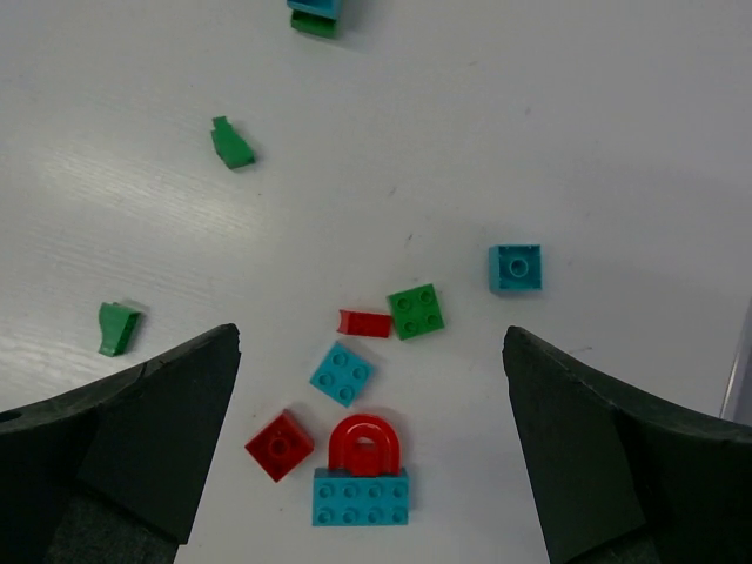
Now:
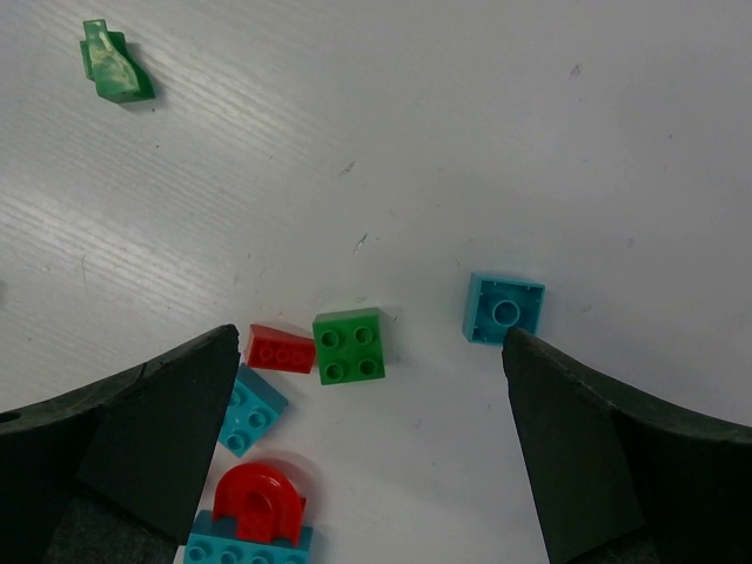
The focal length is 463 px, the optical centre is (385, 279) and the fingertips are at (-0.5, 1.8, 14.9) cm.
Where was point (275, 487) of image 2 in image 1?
[377, 429]
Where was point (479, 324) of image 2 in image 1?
[503, 278]
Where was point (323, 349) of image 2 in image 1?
[399, 311]
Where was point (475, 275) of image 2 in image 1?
[491, 247]
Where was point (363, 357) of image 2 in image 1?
[428, 313]
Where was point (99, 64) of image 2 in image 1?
[223, 144]
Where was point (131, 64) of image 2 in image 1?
[242, 142]
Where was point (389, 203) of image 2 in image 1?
[424, 211]
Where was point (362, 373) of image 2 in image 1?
[429, 324]
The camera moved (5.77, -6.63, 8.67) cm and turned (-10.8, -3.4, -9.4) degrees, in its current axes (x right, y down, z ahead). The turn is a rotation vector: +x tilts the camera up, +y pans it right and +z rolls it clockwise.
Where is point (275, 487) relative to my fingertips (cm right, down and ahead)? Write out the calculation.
In image 1: (377, 429)
Lens distortion: small
With the camera's turn undone = (377, 429) rotated by (10.8, 3.4, 9.4) degrees = (388, 336)
Parallax in y = 336 − 487 = -151 px
Pixels from centre = 336 − 279 = 57 px
Depth = (focal length × move down − pixels from centre × move ahead) / parallax = (463 × (-6.63) − 57 × 8.67) / (-151) = (-3069.69 − 494.19) / (-151) = -3563.88 / (-151) = 23.6 cm
Right of the camera = (x − centre x) × depth / focal length = (275 − 385) × 23.6 / 463 = -5.6 cm
Down from the camera = (y − centre y) × depth / focal length = (487 − 279) × 23.6 / 463 = 10.6 cm
From the fingertips = (right, down, depth) − fingertips = (-5.6, 10.6, 23.6) − (-0.5, 1.8, 14.9) = (-5.1, 8.8, 8.7) cm
Is that point where the fingertips would close? no
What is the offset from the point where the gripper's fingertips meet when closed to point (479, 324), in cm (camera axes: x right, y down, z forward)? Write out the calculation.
In image 1: (503, 278)
Lens distortion: small
With the camera's turn undone = (503, 278) rotated by (10.8, 3.4, 9.4) degrees = (540, 212)
Parallax in y = 212 − 324 = -112 px
Pixels from centre = 212 − 279 = -67 px
Depth = (focal length × move down − pixels from centre × move ahead) / parallax = (463 × (-6.63) − (-67) × 8.67) / (-112) = (-3069.69 − (-580.89)) / (-112) = -2488.8 / (-112) = 22.2 cm
Right of the camera = (x − centre x) × depth / focal length = (479 − 385) × 22.2 / 463 = 4.5 cm
Down from the camera = (y − centre y) × depth / focal length = (324 − 279) × 22.2 / 463 = 2.2 cm
From the fingertips = (right, down, depth) − fingertips = (4.5, 2.2, 22.2) − (-0.5, 1.8, 14.9) = (5.0, 0.4, 7.3) cm
Is that point where the fingertips would close? no
